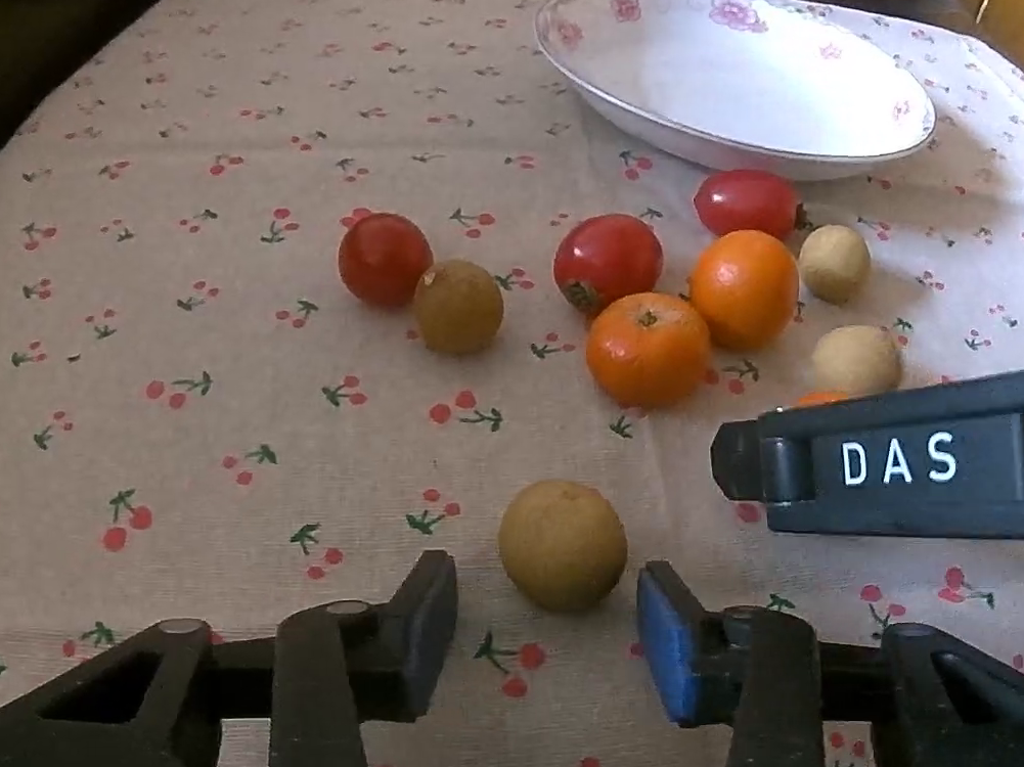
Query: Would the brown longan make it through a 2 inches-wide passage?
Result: Yes
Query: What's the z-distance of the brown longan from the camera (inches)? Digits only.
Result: 6.2
